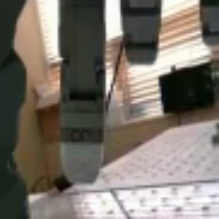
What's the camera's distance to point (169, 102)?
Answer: Approximately 2.64 meters
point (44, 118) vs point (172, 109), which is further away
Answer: Point (44, 118)
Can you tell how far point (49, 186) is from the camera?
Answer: Approximately 3.43 meters
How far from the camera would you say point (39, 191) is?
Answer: Approximately 3.34 meters
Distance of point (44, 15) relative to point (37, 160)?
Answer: Approximately 1.20 meters
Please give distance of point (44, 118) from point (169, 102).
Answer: Approximately 1.39 meters
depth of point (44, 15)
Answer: Approximately 3.71 meters
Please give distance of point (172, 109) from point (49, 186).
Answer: Approximately 1.51 meters
